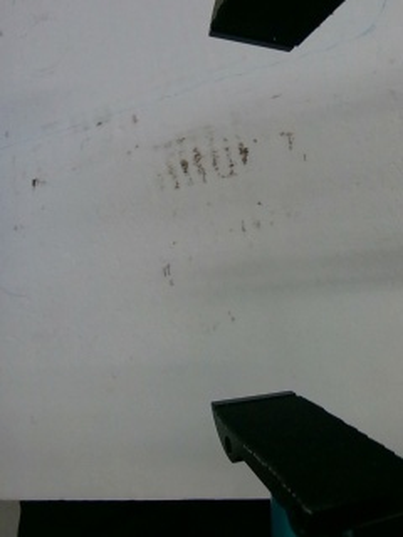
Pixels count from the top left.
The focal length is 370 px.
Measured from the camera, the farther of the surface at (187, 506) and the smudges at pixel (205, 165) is the surface at (187, 506).
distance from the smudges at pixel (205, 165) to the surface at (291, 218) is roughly 0.076m
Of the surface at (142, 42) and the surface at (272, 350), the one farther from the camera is the surface at (142, 42).
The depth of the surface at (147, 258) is 0.281m.
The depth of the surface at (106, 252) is 0.291m.
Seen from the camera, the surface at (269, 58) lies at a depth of 0.267m.
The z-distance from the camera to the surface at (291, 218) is 0.255m.
